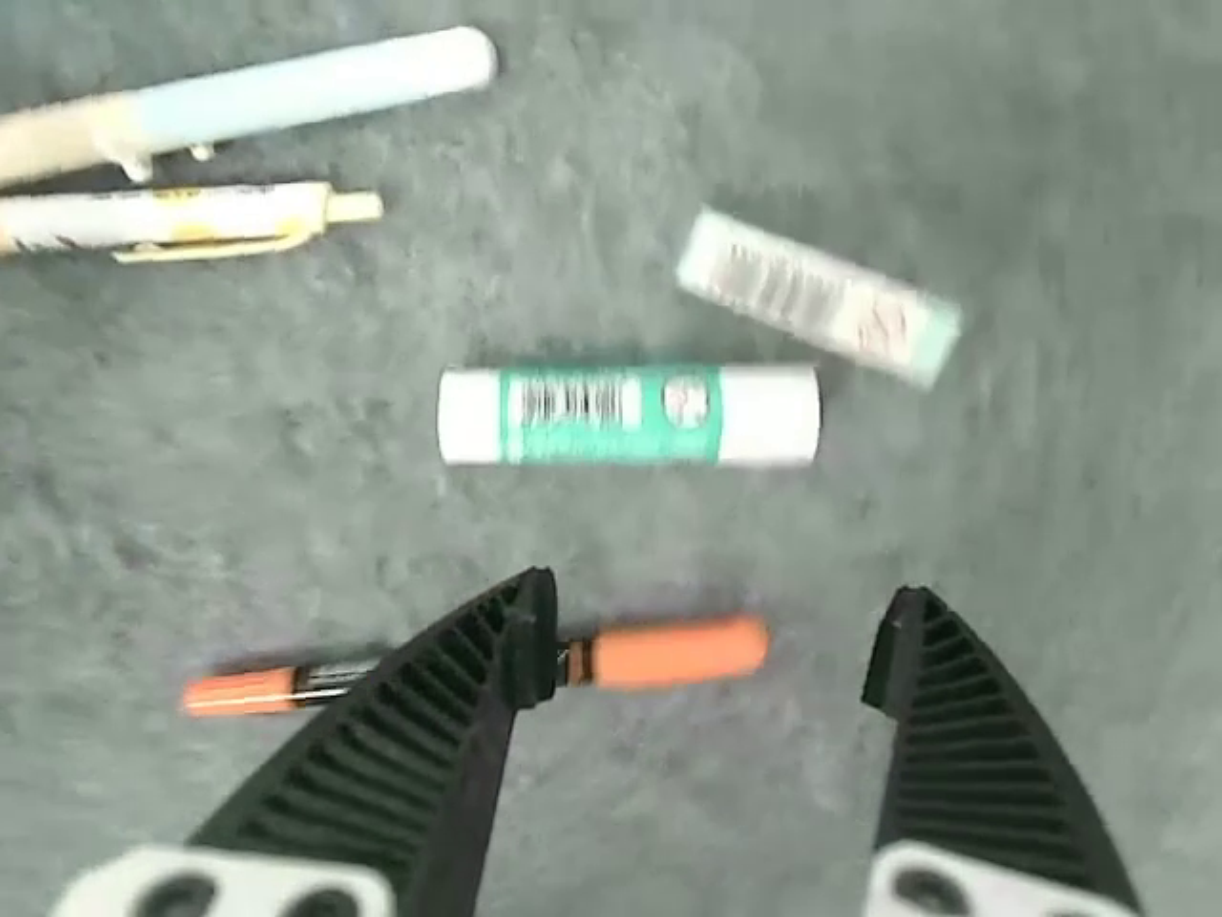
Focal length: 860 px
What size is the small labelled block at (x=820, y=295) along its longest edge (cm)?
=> 6.1 centimetres.
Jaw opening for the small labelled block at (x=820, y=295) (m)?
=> 0.018 metres.
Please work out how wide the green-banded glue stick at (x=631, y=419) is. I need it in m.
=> 0.021 metres.
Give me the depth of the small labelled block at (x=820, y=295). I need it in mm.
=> 182 millimetres.
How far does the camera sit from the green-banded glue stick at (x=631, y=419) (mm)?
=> 183 millimetres.
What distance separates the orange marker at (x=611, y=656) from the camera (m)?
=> 0.205 metres.
